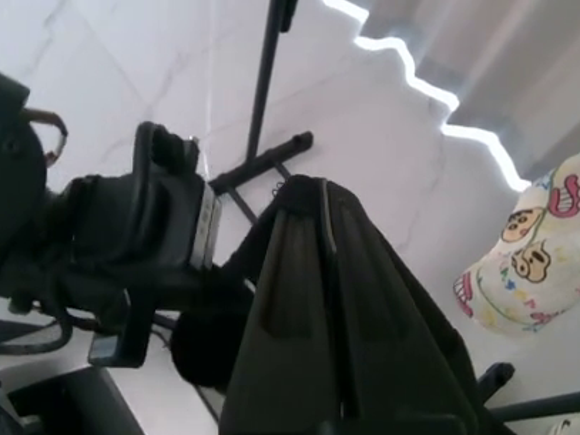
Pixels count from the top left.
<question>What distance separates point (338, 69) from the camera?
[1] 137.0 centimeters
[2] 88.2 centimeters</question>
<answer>1</answer>
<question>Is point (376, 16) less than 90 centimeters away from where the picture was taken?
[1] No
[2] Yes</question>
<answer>1</answer>
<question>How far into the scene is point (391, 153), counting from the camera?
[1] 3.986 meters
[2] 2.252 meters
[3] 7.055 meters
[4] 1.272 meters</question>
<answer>4</answer>
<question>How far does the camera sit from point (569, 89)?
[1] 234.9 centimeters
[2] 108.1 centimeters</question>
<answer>2</answer>
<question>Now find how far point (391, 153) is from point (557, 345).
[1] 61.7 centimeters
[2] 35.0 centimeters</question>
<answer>1</answer>
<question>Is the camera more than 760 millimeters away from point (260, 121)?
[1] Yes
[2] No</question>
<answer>1</answer>
